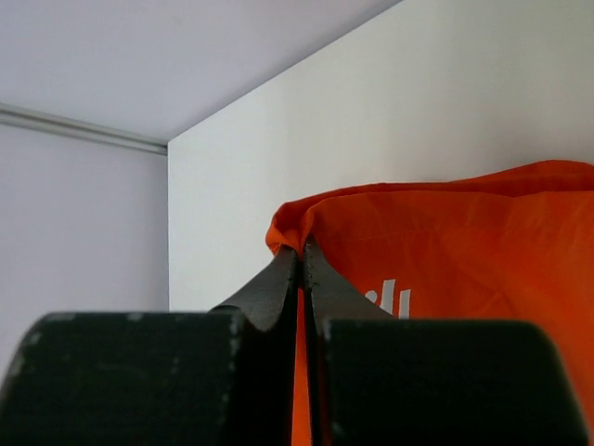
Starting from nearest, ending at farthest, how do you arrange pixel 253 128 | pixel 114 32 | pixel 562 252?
pixel 562 252
pixel 114 32
pixel 253 128

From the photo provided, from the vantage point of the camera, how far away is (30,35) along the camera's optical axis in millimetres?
459

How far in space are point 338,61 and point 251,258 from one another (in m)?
0.345

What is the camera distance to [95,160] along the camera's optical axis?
0.794 meters

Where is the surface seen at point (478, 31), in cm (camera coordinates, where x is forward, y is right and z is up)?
(40.8, 20.7, 20.3)

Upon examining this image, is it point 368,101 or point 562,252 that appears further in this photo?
point 368,101

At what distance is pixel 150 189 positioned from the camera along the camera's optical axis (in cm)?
87.0

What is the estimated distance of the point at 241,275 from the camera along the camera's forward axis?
640mm

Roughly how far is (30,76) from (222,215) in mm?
363

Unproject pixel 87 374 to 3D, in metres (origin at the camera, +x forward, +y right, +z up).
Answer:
(0.034, -0.020, -0.016)

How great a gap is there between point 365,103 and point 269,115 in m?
0.200

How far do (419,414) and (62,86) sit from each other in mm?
691

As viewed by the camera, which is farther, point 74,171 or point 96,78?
point 74,171

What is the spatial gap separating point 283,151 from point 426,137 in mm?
248

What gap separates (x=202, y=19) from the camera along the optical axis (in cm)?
44.4

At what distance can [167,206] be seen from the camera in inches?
34.56

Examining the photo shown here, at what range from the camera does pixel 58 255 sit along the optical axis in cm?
70.7

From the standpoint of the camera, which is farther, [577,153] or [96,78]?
[96,78]

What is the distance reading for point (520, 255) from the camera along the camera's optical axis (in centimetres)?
33.1

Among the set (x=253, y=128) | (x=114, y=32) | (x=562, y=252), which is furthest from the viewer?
(x=253, y=128)

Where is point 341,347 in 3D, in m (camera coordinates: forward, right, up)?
(0.036, 0.005, -0.013)

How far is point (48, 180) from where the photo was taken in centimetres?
72.1

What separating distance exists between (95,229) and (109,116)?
0.246 metres
